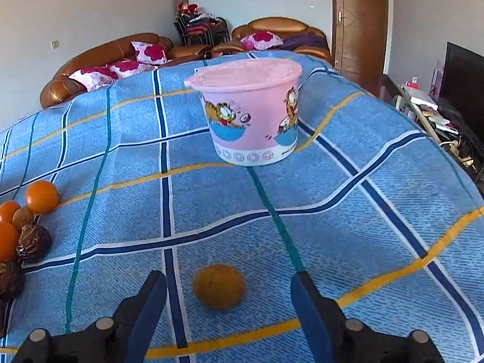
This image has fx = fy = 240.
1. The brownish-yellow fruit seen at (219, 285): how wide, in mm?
Around 29 mm.
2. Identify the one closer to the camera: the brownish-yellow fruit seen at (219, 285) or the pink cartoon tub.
The brownish-yellow fruit.
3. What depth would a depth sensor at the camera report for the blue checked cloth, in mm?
Around 150 mm.
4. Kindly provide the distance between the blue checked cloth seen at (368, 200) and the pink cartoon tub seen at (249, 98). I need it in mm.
Around 116 mm.
